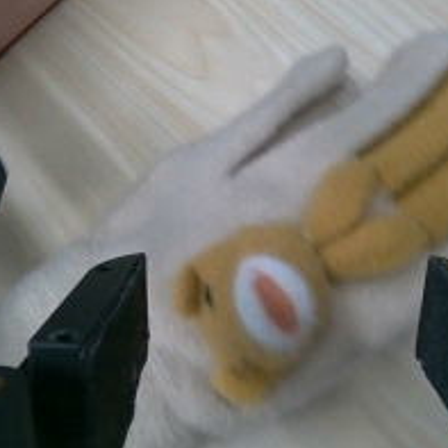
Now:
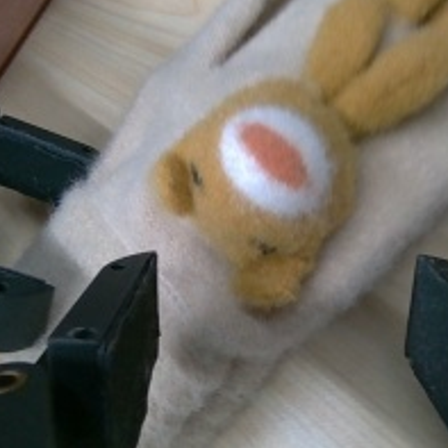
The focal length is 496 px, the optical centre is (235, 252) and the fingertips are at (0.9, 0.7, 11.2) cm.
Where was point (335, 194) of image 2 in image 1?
[312, 337]
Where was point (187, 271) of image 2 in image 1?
[178, 355]
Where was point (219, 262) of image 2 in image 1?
[209, 359]
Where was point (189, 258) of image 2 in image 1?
[183, 347]
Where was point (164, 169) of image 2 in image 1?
[183, 283]
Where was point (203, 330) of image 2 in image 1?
[184, 407]
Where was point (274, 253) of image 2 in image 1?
[256, 369]
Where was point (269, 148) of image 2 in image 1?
[275, 302]
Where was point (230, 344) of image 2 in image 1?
[203, 423]
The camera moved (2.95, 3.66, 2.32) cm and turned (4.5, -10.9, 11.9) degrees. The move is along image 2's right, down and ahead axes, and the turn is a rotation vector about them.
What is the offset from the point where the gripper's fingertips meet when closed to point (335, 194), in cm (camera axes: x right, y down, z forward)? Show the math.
Same point in image 1: (312, 337)
Lens distortion: small
Corrected for the turn = (312, 337) rotated by (-4.5, 10.9, -11.9) degrees = (436, 354)
Shift in y = 354 - 194 = 160 px
Pixels from centre = 354 - 252 = 102 px
Depth = (focal length * move down - pixels from centre * move ahead) / shift = (496 * 3.66 - 102 * 2.32) / 160 = (1815.36 - 236.64) / 160 = 1578.72 / 160 = 9.9 cm
Right of the camera = (x - centre x) * depth / focal length = (335 - 235) * 9.9 / 496 = 2.0 cm
Down from the camera = (y - centre y) * depth / focal length = (194 - 252) * 9.9 / 496 = -1.2 cm
From the fingertips = (right, down, depth) - fingertips = (2.0, -1.2, 9.9) - (0.9, 0.7, 11.2) = (1.1, -1.9, -1.3) cm
Between the fingers? no
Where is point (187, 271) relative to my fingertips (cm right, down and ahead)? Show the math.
Same point in image 1: (178, 355)
Lens distortion: small
Corrected for the turn = (178, 355) rotated by (-4.5, 10.9, -11.9) degrees = (299, 396)
Shift in y = 396 - 271 = 125 px
Pixels from centre = 396 - 252 = 144 px
Depth = (focal length * move down - pixels from centre * move ahead) / shift = (496 * 3.66 - 144 * 2.32) / 125 = (1815.36 - 334.08) / 125 = 1481.28 / 125 = 11.9 cm
Right of the camera = (x - centre x) * depth / focal length = (187 - 235) * 11.9 / 496 = -1.2 cm
Down from the camera = (y - centre y) * depth / focal length = (271 - 252) * 11.9 / 496 = 0.5 cm
From the fingertips = (right, down, depth) - fingertips = (-1.2, 0.5, 11.9) - (0.9, 0.7, 11.2) = (-2.1, -0.2, 0.7) cm
Between the fingers? maybe
